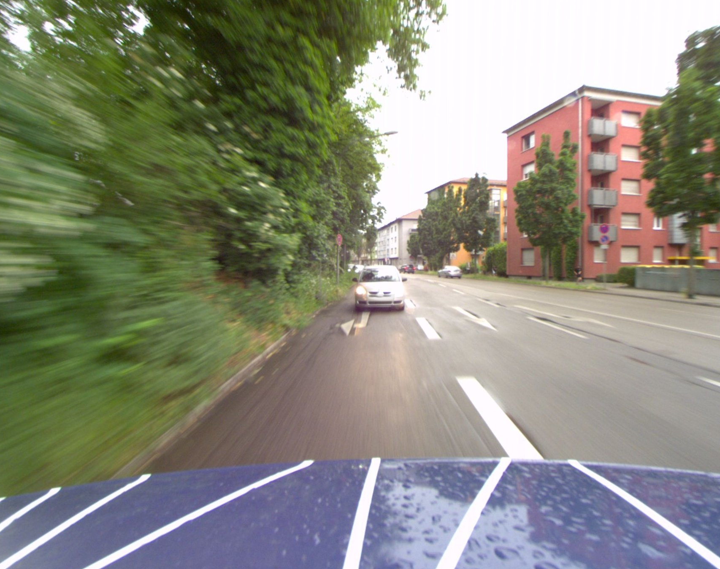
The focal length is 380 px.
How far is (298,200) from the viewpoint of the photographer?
906cm

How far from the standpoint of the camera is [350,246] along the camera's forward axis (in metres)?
38.5

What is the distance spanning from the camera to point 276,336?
305 inches

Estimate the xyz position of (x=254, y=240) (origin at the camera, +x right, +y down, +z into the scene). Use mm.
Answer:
(-2049, -881, 7632)

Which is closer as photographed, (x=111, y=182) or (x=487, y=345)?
(x=111, y=182)

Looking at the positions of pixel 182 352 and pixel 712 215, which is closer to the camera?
pixel 182 352

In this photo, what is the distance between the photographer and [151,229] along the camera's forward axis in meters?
5.18

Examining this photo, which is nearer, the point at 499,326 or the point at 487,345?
the point at 487,345

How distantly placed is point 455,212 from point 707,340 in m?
45.1

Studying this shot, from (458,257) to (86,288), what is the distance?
63.5 metres

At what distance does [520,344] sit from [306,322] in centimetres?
507

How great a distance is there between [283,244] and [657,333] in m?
9.04

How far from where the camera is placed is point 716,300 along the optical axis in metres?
16.6

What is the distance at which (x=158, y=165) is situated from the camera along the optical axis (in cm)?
552

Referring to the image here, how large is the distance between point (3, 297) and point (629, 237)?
120 feet

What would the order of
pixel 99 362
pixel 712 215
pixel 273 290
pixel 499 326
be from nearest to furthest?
pixel 99 362, pixel 273 290, pixel 499 326, pixel 712 215

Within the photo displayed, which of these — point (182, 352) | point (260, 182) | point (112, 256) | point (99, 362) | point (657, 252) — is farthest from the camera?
point (657, 252)

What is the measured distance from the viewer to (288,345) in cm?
822

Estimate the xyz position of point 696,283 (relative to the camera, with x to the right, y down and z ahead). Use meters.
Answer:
(14.54, -0.05, 15.88)

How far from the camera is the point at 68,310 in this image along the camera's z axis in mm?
3176

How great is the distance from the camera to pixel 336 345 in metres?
8.11

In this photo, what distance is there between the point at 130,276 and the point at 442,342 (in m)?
6.17

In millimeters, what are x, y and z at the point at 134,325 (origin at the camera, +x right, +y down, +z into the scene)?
(-2476, 441, 4400)
